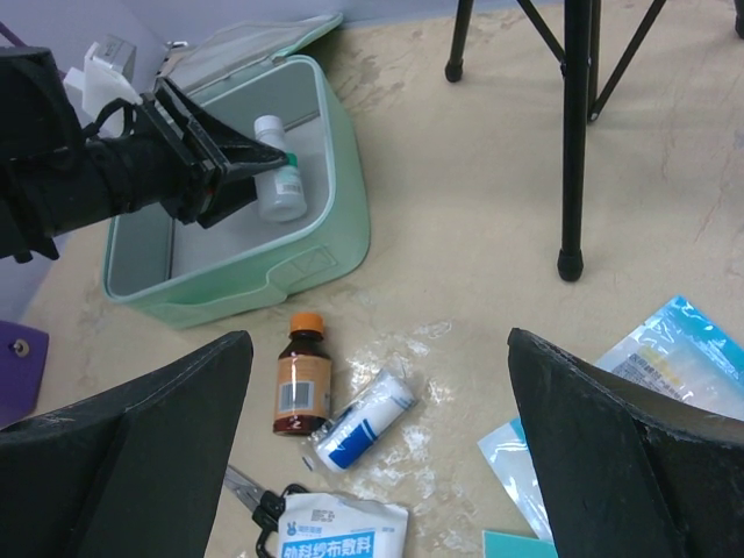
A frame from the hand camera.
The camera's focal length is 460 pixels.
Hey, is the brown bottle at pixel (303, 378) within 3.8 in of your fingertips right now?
no
